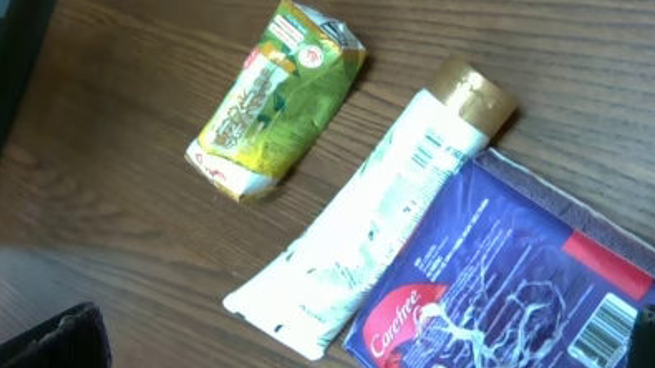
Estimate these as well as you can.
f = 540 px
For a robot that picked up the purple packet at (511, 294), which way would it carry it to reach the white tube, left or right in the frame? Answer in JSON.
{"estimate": "left"}
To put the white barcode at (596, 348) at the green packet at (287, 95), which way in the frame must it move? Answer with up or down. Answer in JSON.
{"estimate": "up"}
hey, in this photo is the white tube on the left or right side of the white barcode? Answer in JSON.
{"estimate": "left"}
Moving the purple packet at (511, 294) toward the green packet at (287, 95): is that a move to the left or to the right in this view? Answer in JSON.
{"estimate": "left"}
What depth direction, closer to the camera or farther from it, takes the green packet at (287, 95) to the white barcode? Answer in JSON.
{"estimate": "closer"}
